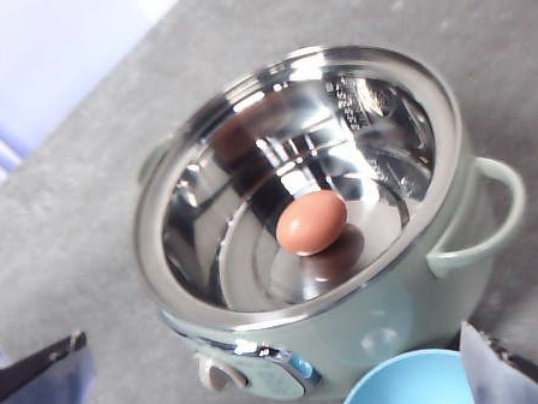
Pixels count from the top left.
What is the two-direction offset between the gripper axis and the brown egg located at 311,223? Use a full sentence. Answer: In the gripper's frame, pointing the fingers straight at the brown egg located at 311,223 calls for a shift of 0.022 metres to the right and 0.055 metres down.
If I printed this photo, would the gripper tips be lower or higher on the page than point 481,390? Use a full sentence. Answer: The gripper tips are higher in the photo.
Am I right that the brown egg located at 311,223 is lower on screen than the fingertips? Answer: No.
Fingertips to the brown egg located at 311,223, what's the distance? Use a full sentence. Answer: Right now, the brown egg located at 311,223 is 0.259 metres from the gripper tips.
